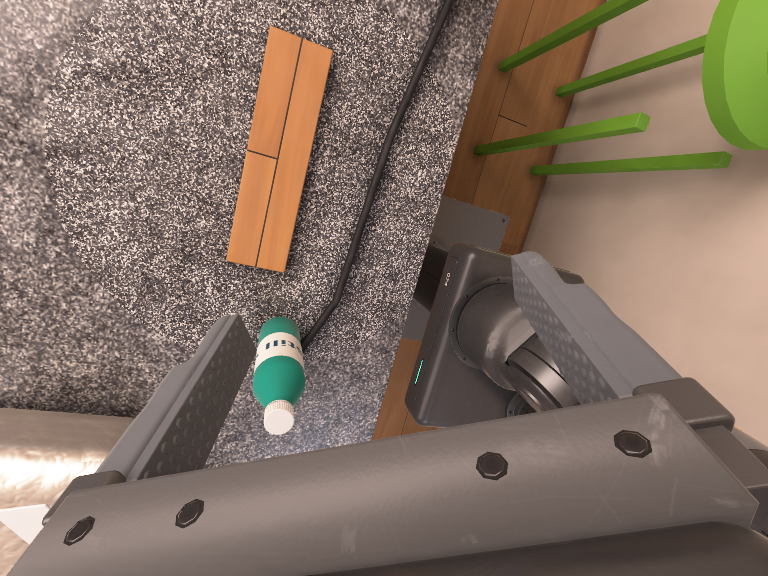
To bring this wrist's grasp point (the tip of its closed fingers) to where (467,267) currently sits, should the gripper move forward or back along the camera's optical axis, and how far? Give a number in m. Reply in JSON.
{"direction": "forward", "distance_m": 0.472}

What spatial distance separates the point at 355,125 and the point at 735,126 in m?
0.68

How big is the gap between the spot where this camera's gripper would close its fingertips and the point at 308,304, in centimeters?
51.2

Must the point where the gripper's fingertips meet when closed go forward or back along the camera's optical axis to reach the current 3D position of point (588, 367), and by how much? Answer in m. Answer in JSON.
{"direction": "back", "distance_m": 0.063}

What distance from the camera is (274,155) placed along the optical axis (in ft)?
1.85

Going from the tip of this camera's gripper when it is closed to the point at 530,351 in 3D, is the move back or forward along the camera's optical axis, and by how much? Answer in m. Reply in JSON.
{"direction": "forward", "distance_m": 0.326}

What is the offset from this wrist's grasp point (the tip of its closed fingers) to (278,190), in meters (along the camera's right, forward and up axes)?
(-0.158, 0.424, 0.157)

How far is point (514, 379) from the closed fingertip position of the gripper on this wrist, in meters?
0.40

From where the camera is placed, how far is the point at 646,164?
3.356ft

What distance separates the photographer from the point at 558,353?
0.11 meters

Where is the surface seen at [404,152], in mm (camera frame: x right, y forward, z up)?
(34, 626, 225)

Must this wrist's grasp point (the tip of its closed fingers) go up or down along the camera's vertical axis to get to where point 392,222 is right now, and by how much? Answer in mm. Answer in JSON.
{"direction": "up", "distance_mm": 120}

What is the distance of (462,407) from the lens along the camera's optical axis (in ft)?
2.27

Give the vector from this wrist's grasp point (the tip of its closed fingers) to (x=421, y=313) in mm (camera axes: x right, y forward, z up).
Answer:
(123, 1050, -74)

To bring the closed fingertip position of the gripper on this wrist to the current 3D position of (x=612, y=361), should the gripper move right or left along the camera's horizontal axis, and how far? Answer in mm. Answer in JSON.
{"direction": "right", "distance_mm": 56}

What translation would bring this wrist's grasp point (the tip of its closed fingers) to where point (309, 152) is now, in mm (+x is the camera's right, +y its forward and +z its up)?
(-110, 421, 214)

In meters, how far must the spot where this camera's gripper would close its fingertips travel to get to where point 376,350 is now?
0.56

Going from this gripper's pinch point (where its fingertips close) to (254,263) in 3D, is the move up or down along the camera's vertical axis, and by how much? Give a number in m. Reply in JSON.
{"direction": "up", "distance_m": 0.046}

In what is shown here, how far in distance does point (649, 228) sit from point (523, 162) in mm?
567

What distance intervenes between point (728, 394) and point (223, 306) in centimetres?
105.4
